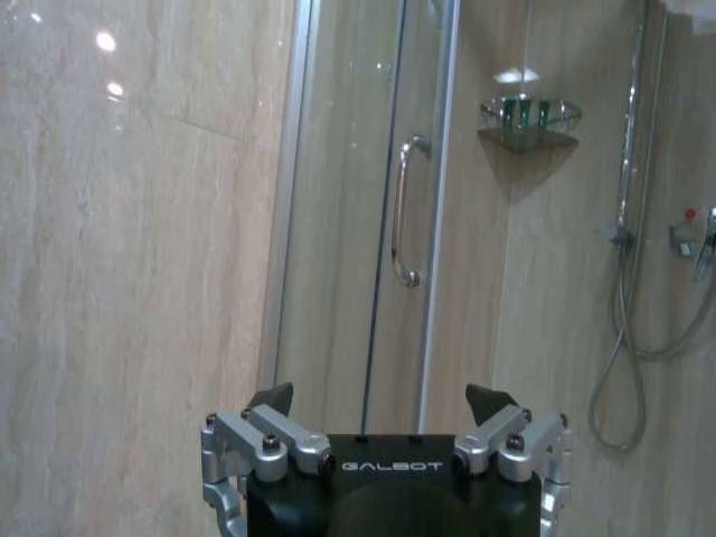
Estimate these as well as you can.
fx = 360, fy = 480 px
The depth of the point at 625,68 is 104 centimetres.
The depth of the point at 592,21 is 112 centimetres.
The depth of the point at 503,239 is 130 centimetres.
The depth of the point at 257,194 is 82 centimetres.
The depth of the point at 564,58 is 119 centimetres.
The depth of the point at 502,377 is 127 centimetres.
